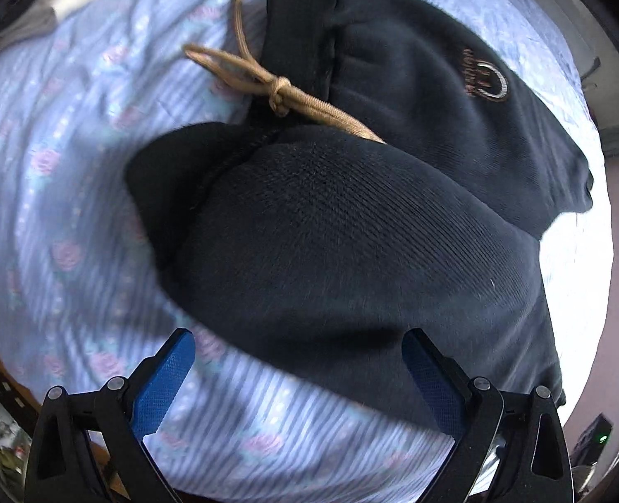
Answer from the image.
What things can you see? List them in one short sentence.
I can see a dark garment, a knotted tan cord, a striped floral cloth and my two gripper fingers.
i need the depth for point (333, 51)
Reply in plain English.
Estimated at 10.7 centimeters.
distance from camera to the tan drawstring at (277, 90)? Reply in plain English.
10.0 centimeters from the camera.
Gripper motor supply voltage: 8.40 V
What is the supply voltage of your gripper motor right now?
8.40 V
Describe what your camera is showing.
Your two gripper fingers, with blue pads, are held over a dark ribbed garment with a tan cord, lying on a blue striped cloth with pink flowers.
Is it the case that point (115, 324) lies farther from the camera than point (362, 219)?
yes
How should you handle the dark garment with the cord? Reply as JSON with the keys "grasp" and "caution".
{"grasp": "pinch a fold of the fabric between both fingers and lift slowly", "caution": "avoid snagging the cord or pulling up the bedding underneath"}
